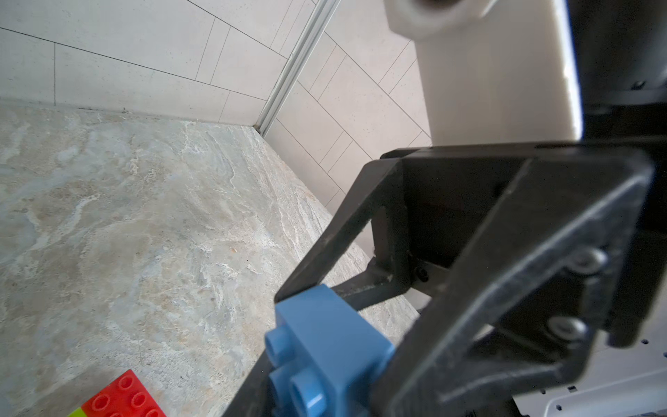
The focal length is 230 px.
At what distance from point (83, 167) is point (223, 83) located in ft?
1.139

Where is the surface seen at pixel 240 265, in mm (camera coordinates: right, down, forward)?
(-127, 67, 353)

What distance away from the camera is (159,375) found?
0.222 meters

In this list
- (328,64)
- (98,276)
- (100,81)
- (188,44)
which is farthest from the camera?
(328,64)

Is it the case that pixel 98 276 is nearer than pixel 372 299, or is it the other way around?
pixel 372 299

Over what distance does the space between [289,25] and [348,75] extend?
7.00 inches

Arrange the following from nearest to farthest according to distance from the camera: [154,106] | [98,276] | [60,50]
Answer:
1. [98,276]
2. [60,50]
3. [154,106]

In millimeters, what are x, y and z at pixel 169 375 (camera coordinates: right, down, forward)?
(-150, 143, 226)

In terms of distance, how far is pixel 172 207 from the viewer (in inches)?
13.53

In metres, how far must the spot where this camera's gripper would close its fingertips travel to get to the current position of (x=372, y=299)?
0.033

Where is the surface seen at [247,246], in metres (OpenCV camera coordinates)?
(-0.127, 0.044, 0.384)

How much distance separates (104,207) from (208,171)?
178 millimetres

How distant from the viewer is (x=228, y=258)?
0.347 m

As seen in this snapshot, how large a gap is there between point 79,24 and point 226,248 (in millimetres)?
346

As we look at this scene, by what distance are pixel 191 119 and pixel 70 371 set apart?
0.493m

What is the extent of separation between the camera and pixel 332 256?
94 millimetres

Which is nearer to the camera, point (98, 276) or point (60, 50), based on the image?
point (98, 276)

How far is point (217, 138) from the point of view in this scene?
51.9cm

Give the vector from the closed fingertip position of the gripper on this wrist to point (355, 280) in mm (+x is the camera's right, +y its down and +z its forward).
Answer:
(16, -21, 23)

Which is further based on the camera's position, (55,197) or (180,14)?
(180,14)

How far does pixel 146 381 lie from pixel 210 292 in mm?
101

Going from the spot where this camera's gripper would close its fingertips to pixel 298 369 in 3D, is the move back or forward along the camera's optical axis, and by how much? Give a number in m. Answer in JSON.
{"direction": "back", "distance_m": 0.029}

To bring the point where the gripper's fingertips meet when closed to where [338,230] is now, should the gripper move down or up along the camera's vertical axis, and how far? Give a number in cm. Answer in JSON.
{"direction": "up", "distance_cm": 4.6}

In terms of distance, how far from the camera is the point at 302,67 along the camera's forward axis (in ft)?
2.155

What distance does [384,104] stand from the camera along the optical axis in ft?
1.986

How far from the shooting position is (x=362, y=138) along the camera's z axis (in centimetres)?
64.8

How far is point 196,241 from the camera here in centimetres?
33.3
